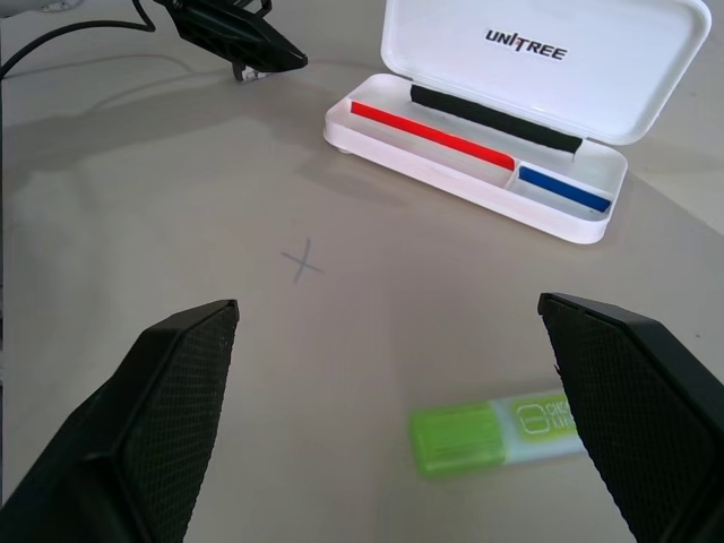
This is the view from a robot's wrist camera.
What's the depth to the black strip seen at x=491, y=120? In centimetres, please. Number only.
33.4

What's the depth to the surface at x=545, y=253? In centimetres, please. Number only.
26.5

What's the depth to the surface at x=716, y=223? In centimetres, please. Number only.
28.4

